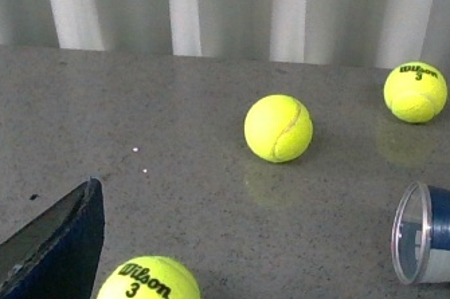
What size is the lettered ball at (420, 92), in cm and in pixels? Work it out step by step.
True size ≈ 6.8 cm
Edges: (384, 92), (447, 92)
Apparent size = 447 - 384 = 63 px
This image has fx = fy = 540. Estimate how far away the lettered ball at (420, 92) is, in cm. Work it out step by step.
Depth = focal length * true size / apparent size = 540 * 6.8 / 63 = 58.3 cm
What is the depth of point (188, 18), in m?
0.685
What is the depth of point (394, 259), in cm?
42.0
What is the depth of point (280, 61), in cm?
72.9
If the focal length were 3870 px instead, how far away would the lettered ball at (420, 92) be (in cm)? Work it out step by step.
Depth = focal length * true size / apparent size = 3870 * 6.8 / 63 = 417.7 cm
